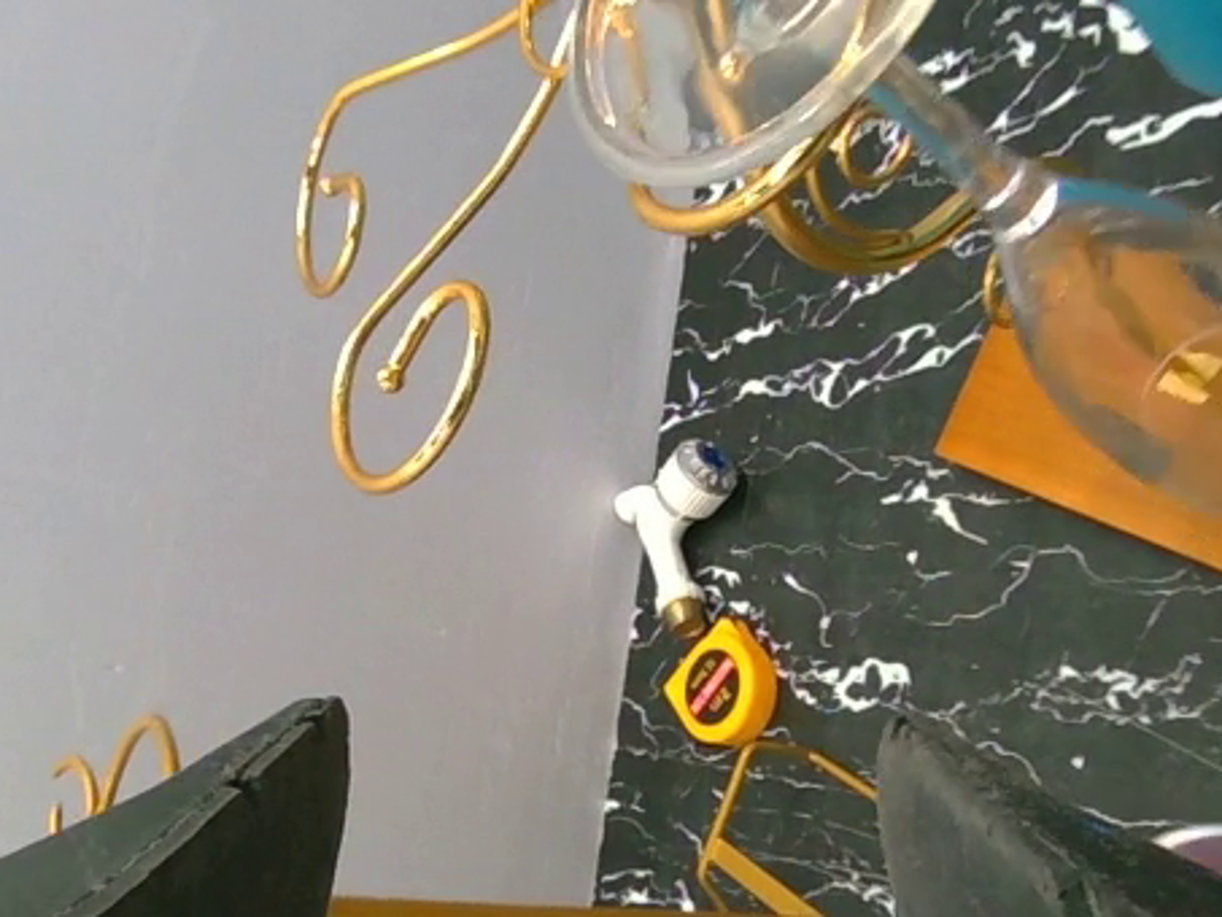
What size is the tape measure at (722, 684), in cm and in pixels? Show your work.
Actual size ≈ 6.0 cm
Opposite edges: (687, 649), (766, 728)
Apparent size = sqrt((766 - 687)^2 + (728 - 649)^2) = 112 px
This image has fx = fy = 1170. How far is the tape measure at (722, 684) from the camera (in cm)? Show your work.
Depth = focal length * actual size / apparent size = 1170 * 6.0 / 112 = 62.7 cm
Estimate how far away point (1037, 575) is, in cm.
49.9
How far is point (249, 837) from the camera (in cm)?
11.2
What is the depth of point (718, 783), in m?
0.616
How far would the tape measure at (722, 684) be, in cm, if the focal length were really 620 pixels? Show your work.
Depth = focal length * actual size / apparent size = 620 * 6.0 / 112 = 33.2 cm
